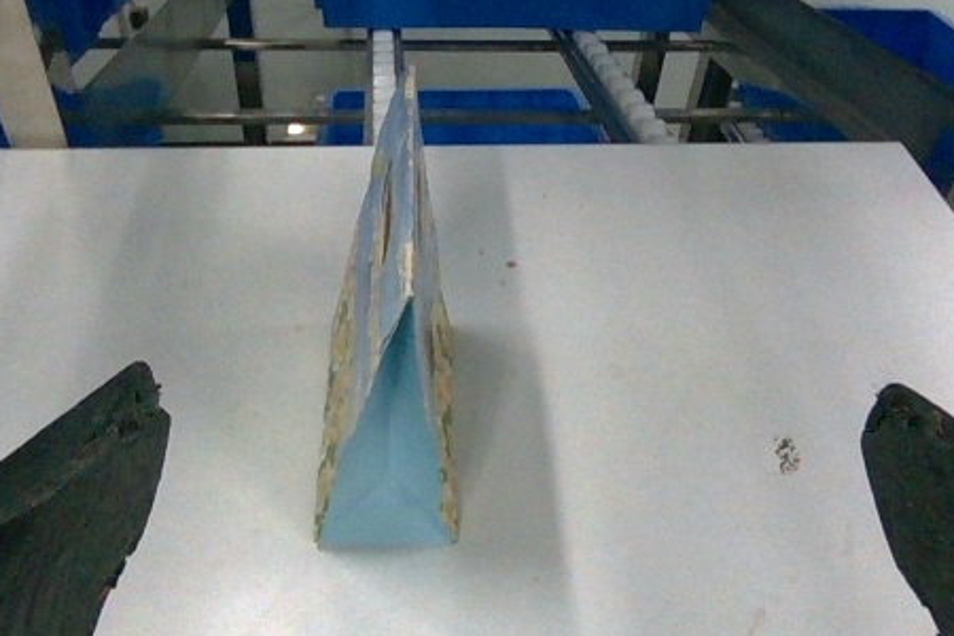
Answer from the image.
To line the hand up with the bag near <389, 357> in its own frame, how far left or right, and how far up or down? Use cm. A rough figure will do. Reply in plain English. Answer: To center the bag near <389, 357> on the tool axis, the gripper moves 3 cm left and 10 cm down.
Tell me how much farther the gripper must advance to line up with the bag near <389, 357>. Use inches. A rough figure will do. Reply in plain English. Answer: Along the tool axis, the bag near <389, 357> sits beyond the tool tip by 5 in.
